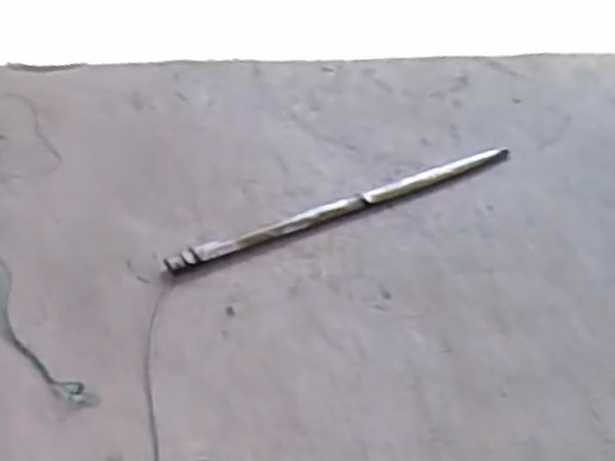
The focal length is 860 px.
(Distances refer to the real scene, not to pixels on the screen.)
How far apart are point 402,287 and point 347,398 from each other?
0.157 meters

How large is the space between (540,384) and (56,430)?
475 mm

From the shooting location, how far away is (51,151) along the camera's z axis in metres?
1.058

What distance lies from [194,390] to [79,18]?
0.909 meters

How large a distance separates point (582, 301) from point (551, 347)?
3.39 inches

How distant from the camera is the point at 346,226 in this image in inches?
39.96

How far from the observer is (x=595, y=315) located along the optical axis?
95.1 cm

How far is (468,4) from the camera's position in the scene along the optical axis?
4.737 ft

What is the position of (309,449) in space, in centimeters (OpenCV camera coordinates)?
(0.3, 20.5, 81.0)

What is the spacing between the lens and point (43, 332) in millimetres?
867

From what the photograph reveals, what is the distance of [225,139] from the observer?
111.7 centimetres

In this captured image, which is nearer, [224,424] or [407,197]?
[224,424]

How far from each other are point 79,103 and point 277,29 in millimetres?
503

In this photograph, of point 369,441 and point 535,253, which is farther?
point 535,253

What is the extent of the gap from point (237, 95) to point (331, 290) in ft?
1.137

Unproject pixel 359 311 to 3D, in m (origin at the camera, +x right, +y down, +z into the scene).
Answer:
(0.057, 0.087, 0.937)

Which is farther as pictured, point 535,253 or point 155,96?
point 155,96

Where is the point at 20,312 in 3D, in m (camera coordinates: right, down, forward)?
(-0.289, 0.082, 0.880)

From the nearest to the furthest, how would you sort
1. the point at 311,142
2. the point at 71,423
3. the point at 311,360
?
the point at 71,423 → the point at 311,360 → the point at 311,142

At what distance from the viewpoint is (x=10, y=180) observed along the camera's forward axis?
1010 millimetres

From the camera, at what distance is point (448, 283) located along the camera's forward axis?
96.8 centimetres

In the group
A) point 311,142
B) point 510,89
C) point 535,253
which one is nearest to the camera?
point 535,253

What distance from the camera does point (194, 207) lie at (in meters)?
1.020
